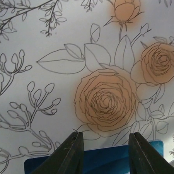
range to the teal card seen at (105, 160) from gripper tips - 0.6 in.
